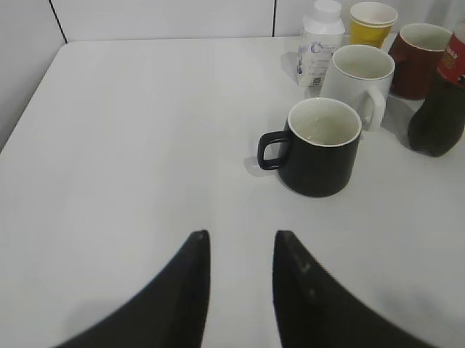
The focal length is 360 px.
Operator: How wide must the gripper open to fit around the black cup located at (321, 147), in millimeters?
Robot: 102 mm
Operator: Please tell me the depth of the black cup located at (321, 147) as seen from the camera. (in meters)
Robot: 0.371 m
